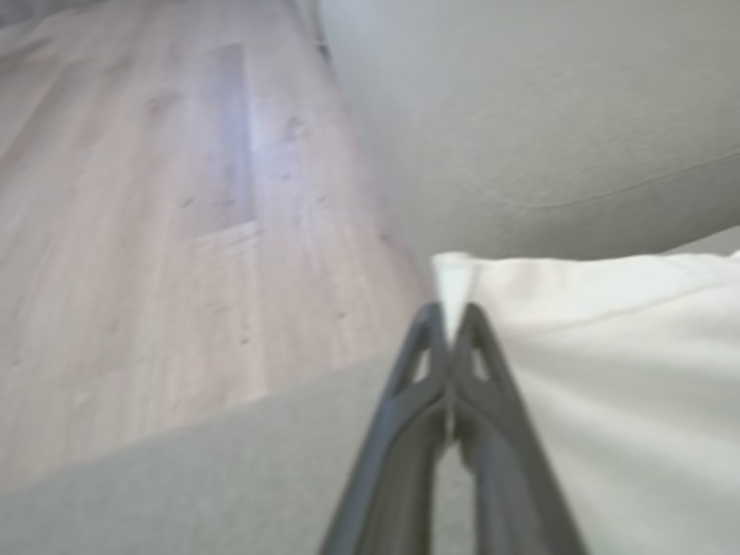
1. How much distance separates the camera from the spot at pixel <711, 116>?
approximately 42 cm
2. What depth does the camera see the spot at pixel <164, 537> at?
approximately 24 cm
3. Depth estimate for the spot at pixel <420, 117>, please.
approximately 57 cm
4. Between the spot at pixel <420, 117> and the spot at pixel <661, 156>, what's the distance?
approximately 27 cm
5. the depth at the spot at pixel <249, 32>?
approximately 205 cm
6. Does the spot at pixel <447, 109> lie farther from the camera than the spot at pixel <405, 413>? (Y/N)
Y
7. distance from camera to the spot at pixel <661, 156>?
approximately 41 cm
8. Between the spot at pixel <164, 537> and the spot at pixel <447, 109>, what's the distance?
approximately 47 cm
